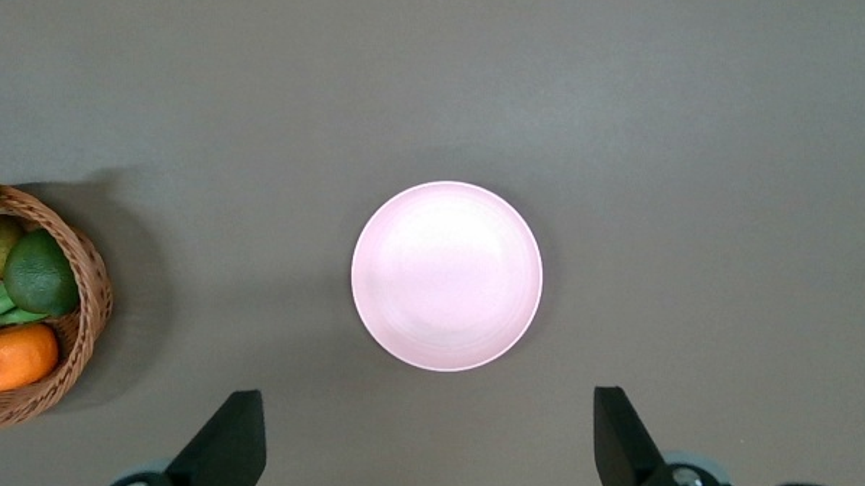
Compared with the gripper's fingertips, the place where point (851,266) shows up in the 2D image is higher.
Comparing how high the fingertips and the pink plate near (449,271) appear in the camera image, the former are lower.
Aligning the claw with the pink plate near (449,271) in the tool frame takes 0.1 in to the left and 2.8 in down.
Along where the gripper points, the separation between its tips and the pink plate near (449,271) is 16.8 in.
